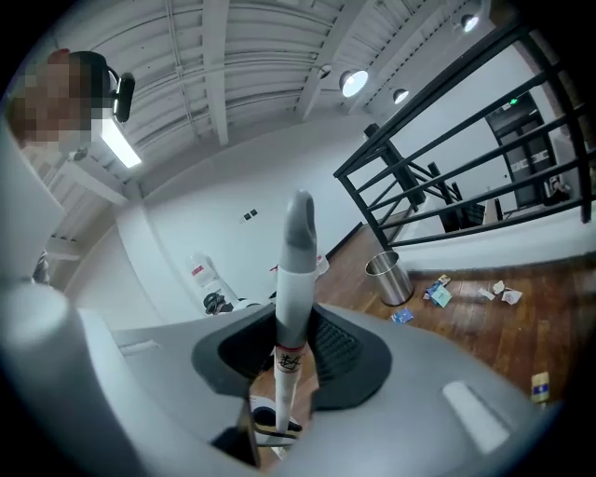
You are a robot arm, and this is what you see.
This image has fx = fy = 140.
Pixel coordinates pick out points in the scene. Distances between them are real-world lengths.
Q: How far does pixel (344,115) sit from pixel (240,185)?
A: 359 cm.
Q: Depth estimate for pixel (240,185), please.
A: 210 cm.
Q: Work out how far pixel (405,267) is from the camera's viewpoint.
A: 95 cm.
